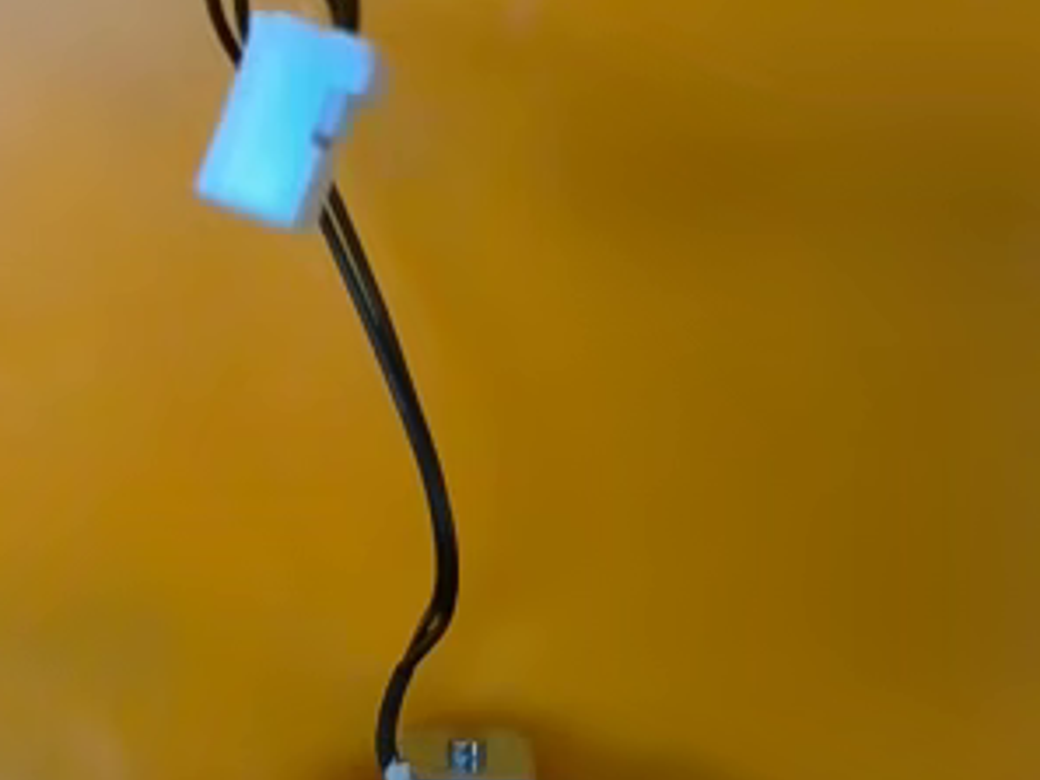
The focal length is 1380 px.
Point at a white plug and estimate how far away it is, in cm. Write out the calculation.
Location: (285, 120)
Edges: (258, 215), (321, 30)
Apparent size = sqrt((321 - 258)^2 + (215 - 30)^2) = 195 px
Real size: about 1.4 cm
Depth = focal length * real size / apparent size = 1380 * 1.4 / 195 = 9.9 cm
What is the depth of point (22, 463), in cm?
10.5
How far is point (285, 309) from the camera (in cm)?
10.2
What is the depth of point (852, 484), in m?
0.104
